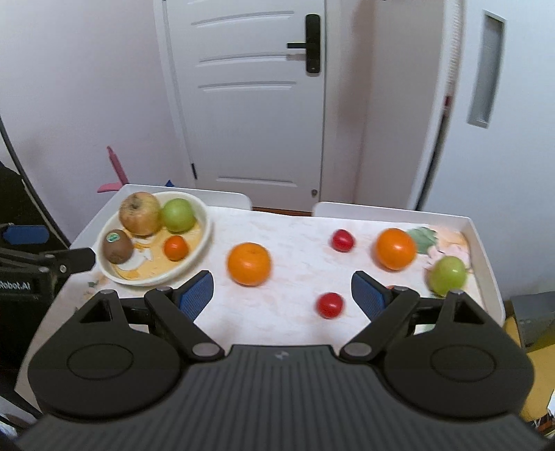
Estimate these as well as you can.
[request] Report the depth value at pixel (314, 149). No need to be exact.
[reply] About 50 in.
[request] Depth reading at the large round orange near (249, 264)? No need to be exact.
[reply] About 12 in.
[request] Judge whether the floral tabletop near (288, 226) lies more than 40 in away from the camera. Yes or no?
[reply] No.
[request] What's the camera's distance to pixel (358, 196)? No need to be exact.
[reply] About 50 in.
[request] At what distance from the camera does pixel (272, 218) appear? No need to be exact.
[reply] About 16 in.
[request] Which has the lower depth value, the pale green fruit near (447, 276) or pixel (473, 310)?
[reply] Pixel (473, 310).
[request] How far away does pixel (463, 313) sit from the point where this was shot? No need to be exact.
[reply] About 3 in.
